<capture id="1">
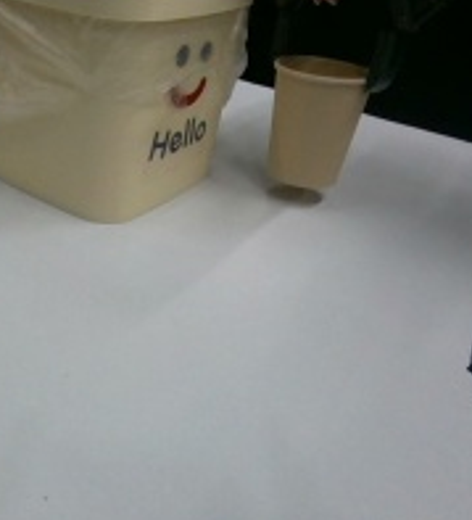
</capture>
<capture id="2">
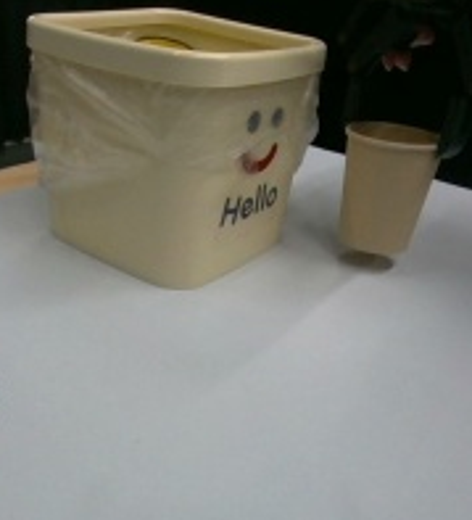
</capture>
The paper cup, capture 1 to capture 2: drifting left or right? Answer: right
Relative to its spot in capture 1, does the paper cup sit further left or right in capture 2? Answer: right
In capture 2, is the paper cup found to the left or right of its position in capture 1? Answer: right
